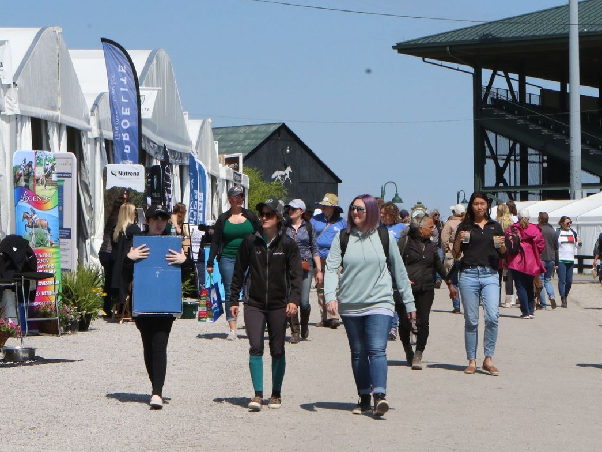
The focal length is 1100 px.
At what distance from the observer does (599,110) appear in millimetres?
58280

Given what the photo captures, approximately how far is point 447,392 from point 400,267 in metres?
1.62

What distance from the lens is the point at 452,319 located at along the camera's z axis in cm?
1828

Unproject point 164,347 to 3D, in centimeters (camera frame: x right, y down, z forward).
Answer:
(-111, 99, 901)

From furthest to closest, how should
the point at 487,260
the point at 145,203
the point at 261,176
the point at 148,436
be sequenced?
the point at 261,176 > the point at 145,203 > the point at 487,260 > the point at 148,436

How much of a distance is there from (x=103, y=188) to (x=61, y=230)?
13.5ft

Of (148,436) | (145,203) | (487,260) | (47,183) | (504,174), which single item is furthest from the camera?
(504,174)

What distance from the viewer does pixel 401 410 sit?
354 inches

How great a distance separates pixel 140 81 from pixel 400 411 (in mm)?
16499

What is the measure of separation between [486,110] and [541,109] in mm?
2974

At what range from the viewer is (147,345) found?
905 centimetres

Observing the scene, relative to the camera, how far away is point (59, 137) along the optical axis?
17960 mm

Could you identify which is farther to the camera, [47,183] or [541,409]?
[47,183]

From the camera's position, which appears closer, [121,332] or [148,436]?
[148,436]

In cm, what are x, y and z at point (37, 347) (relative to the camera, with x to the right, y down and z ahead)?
(-318, 147, 1339)

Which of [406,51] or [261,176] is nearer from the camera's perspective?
[406,51]

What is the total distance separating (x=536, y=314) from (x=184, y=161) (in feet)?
36.0

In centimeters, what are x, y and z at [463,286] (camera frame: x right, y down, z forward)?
(169, 62, 1137)

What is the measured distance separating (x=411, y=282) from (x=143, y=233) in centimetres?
371

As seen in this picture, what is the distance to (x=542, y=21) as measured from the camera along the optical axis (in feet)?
175

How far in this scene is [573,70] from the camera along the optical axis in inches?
1633

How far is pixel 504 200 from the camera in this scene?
59532 millimetres

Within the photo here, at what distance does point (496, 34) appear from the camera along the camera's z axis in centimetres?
5308
